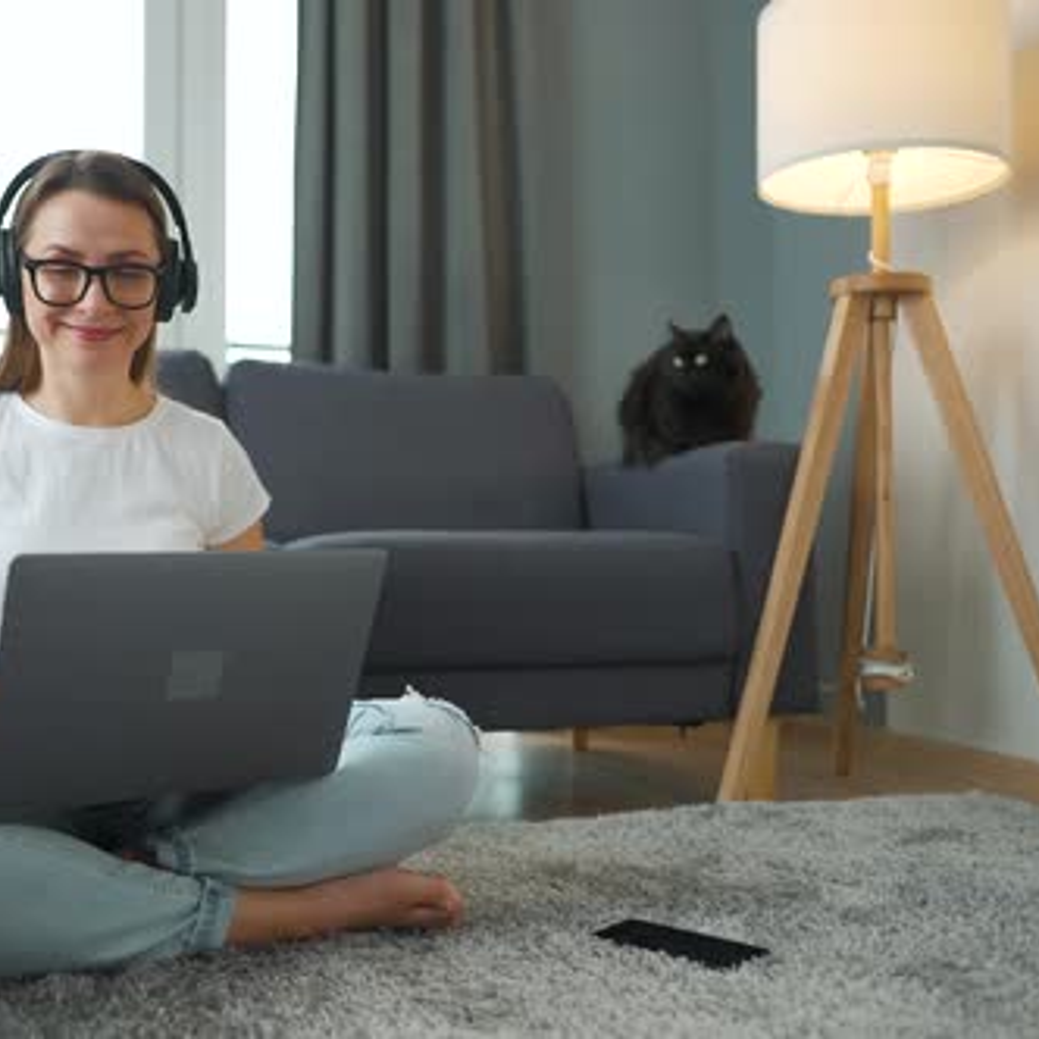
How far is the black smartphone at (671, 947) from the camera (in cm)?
126.8
